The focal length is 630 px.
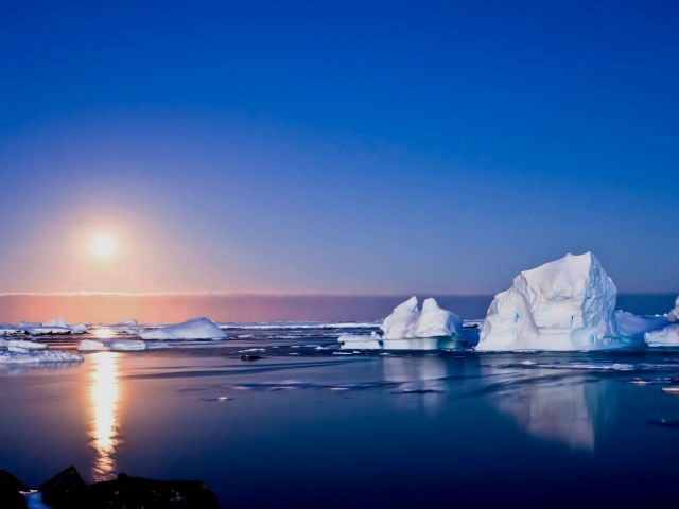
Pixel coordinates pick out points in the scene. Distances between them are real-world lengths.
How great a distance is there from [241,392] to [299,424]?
4.30 m

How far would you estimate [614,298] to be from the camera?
1082 inches

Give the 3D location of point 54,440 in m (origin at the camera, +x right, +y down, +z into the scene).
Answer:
(-4.08, 2.67, 9.03)

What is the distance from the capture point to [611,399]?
1215 cm

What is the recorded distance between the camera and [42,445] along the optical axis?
8.69 metres

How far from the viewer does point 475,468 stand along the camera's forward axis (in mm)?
7102

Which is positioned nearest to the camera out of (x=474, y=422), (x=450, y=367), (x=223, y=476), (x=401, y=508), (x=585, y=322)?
(x=401, y=508)

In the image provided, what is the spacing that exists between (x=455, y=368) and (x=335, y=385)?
19.4ft

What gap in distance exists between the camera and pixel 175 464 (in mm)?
7426

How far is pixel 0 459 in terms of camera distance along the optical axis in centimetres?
780

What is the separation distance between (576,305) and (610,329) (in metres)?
3.53

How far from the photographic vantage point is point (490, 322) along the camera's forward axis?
2816cm

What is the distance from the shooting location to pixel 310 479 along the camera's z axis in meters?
6.68

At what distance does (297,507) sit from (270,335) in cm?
5036

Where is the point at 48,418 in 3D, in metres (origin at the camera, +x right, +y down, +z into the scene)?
(-5.12, 2.88, 11.09)

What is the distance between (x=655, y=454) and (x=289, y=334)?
5218 cm

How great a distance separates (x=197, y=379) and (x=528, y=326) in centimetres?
1562

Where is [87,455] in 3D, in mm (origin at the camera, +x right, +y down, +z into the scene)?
(-3209, 2561, 8031)

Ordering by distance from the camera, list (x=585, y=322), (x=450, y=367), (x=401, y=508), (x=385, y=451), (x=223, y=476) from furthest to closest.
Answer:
(x=585, y=322) → (x=450, y=367) → (x=385, y=451) → (x=223, y=476) → (x=401, y=508)

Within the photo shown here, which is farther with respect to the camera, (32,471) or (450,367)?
(450,367)

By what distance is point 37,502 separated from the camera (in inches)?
195

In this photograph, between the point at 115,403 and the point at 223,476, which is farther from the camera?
the point at 115,403

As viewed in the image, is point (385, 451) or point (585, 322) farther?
point (585, 322)
